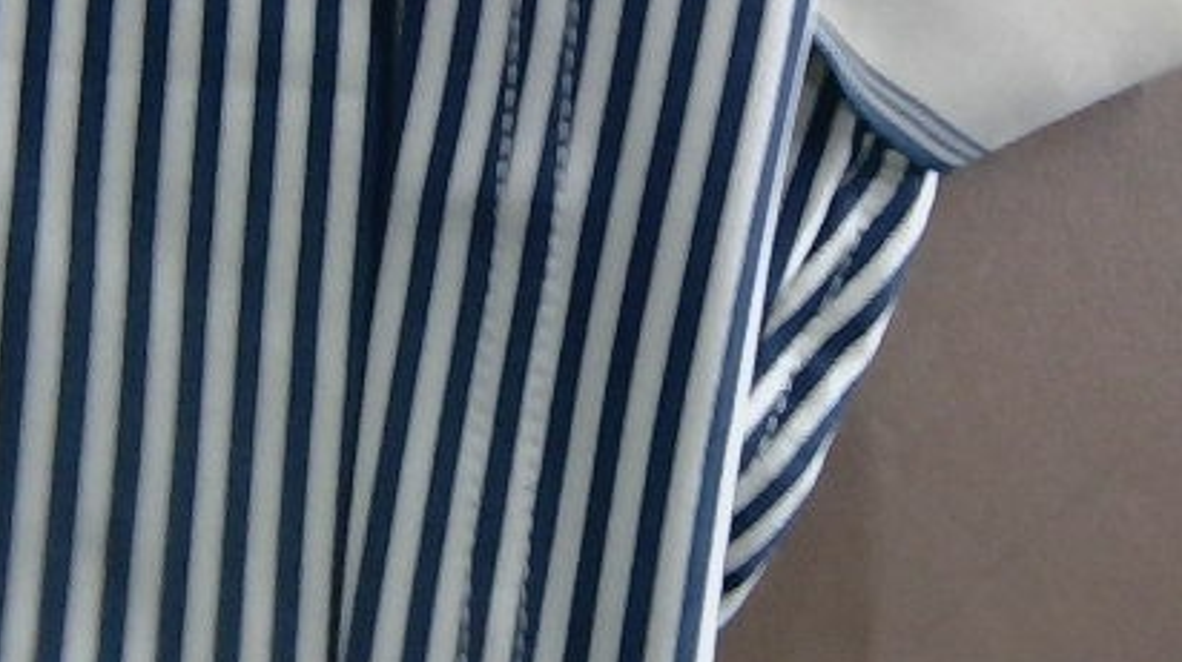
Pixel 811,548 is 0.0 cm above the work surface.
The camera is 15.6 cm above the work surface.
